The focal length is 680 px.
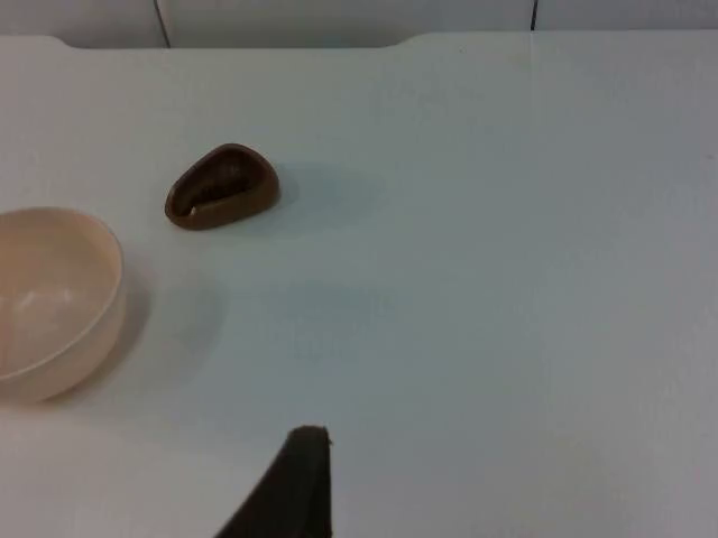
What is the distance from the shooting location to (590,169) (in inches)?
22.80

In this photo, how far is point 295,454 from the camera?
0.105 m

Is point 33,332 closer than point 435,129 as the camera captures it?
Yes

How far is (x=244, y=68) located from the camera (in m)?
0.709

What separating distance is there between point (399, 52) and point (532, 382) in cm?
41.3

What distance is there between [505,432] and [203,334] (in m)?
0.218

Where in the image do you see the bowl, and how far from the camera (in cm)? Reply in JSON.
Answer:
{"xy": [51, 300], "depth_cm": 51.5}

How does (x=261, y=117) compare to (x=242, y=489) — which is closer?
(x=242, y=489)

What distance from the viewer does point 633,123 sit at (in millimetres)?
615

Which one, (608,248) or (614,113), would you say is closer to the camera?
(608,248)

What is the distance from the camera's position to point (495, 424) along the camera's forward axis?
42.9 cm

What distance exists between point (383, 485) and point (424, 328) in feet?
0.392

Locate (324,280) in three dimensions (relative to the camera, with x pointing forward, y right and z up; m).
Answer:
(0.514, -0.025, 0.006)

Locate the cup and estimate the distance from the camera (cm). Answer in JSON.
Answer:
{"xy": [222, 186], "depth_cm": 55.6}

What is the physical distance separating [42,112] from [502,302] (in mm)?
487

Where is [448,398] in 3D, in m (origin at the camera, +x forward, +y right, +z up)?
(0.442, 0.059, -0.071)

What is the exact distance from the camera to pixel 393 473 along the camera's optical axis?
1.349 ft

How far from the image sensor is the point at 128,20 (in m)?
0.746

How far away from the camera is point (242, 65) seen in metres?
0.712
